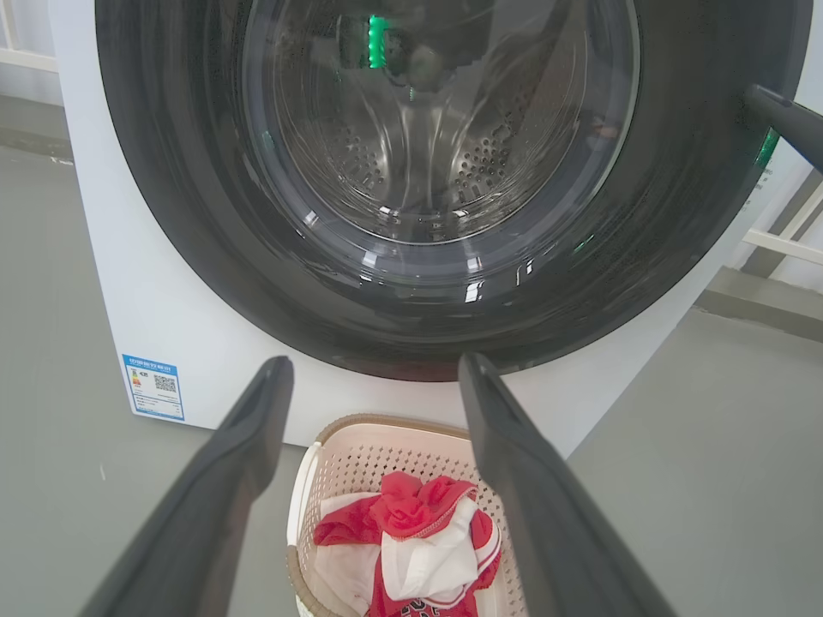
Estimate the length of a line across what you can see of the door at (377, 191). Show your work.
Real size ≈ 47.0 cm
Endpoints: (141, 191), (751, 191)
Size in the image = 751 − 141 = 610 px
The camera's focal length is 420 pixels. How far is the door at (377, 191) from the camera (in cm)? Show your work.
Distance from the camera = focal length × real size / size in the image = 420 × 47.0 / 610 = 32.4 cm
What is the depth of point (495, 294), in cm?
39.2
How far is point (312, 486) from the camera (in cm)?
42.6
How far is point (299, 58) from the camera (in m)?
0.33
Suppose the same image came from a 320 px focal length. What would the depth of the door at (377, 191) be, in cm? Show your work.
Distance from the camera = focal length × real size / size in the image = 320 × 47.0 / 610 = 24.7 cm
